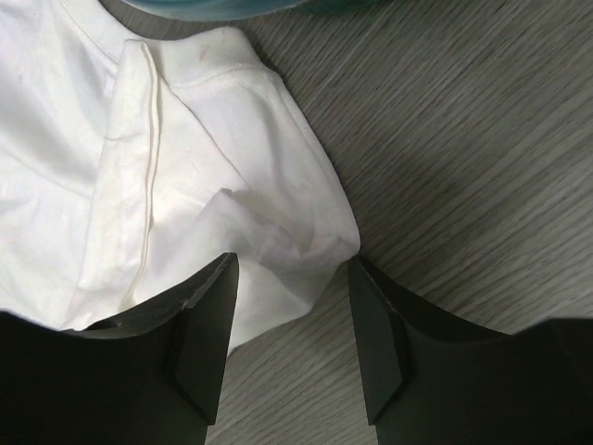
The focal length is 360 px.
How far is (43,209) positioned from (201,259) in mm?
179

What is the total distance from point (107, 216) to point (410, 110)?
0.167 metres

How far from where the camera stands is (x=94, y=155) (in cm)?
23.9

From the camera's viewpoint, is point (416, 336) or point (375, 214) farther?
point (375, 214)

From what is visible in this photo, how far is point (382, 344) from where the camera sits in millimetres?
88

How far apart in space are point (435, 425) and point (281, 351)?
121 millimetres

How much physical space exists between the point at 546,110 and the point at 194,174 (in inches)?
5.74

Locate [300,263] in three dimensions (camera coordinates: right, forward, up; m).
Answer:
(0.001, 0.152, -0.017)

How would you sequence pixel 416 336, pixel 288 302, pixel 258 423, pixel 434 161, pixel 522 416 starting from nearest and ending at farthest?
pixel 522 416, pixel 416 336, pixel 434 161, pixel 288 302, pixel 258 423

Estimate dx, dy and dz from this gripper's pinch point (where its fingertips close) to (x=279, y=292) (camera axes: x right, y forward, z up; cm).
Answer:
(-0.5, 1.1, -1.3)

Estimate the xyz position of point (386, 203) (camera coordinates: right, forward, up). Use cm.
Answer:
(3.6, 14.6, 0.7)

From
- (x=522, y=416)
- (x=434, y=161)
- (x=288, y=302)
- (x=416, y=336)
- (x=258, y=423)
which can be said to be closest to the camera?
(x=522, y=416)

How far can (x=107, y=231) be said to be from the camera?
20.1 centimetres

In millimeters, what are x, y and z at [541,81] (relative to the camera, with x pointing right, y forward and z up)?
(80, 117, 46)

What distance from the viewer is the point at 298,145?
0.155 metres

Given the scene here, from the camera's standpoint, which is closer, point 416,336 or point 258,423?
point 416,336

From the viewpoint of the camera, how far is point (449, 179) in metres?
0.133

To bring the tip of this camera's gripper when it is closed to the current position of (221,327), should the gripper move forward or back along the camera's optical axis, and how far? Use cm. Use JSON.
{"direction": "back", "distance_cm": 3.1}

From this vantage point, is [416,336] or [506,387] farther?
[416,336]

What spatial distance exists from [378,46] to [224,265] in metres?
0.104

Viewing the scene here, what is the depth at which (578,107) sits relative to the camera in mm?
113

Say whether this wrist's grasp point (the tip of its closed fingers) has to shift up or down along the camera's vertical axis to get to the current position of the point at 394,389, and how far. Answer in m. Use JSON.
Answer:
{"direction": "down", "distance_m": 0.018}

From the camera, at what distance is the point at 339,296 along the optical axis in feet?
0.521

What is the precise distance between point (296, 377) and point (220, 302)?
3.12 inches

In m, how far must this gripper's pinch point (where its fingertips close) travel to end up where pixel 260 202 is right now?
0.032

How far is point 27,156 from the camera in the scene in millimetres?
270

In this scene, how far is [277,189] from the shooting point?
0.158 metres
